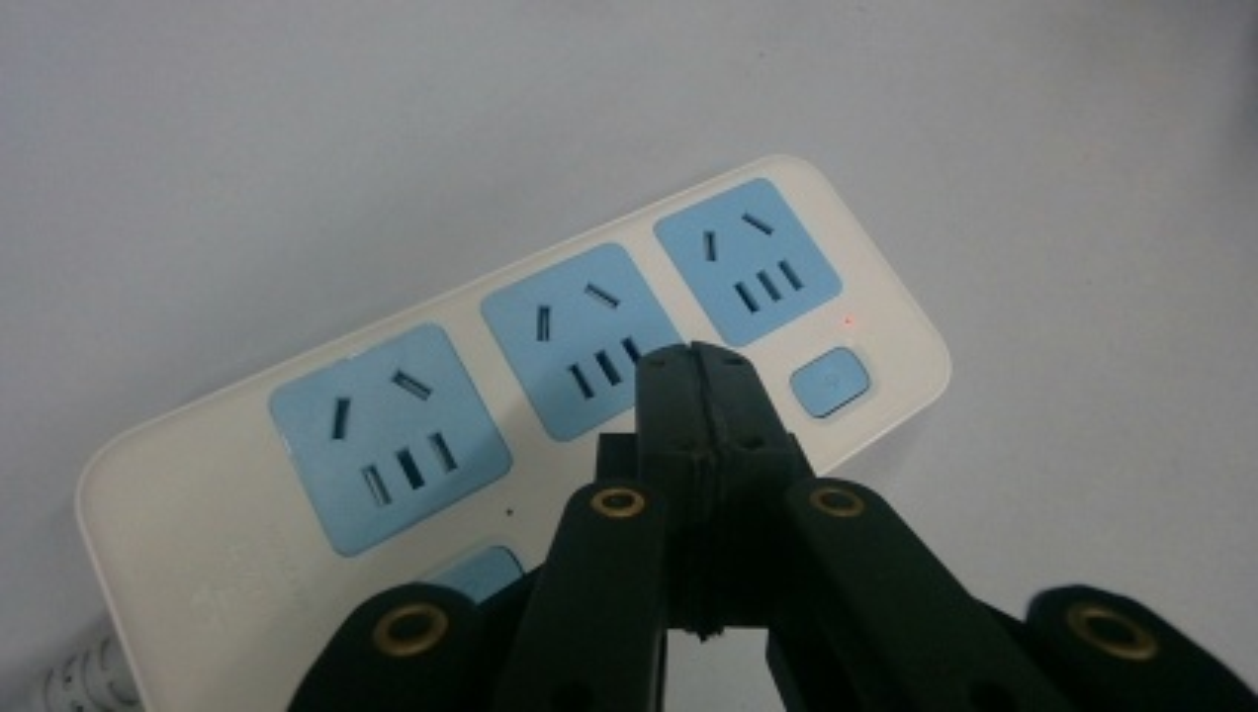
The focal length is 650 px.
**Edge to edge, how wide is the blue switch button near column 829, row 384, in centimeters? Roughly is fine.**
1 centimeter.

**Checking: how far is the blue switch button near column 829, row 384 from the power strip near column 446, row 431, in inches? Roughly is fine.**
3 inches.

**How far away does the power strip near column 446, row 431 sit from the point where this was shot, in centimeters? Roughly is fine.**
12 centimeters.

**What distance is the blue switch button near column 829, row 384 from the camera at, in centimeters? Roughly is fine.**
14 centimeters.

